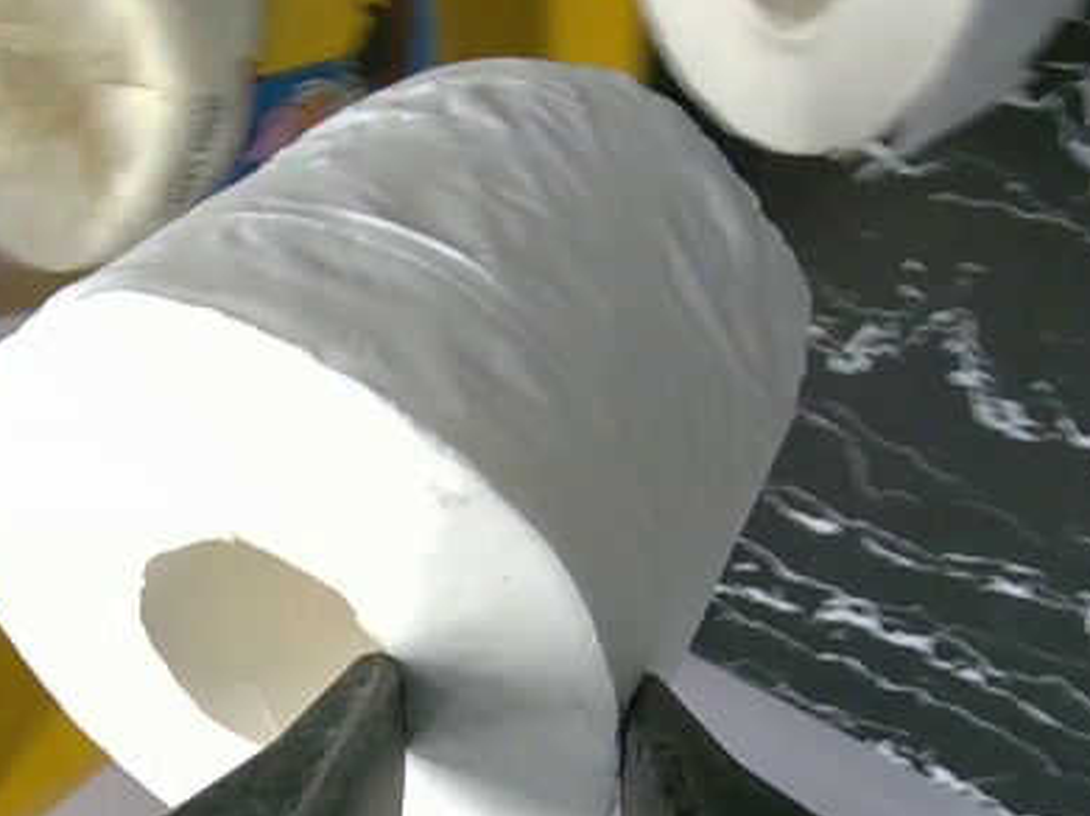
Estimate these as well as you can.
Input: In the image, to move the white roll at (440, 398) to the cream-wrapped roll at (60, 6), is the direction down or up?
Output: up
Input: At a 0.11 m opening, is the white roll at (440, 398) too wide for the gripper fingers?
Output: no
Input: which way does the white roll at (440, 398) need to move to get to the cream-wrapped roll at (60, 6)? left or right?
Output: left
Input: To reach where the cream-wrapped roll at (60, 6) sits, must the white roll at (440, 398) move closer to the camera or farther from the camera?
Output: farther
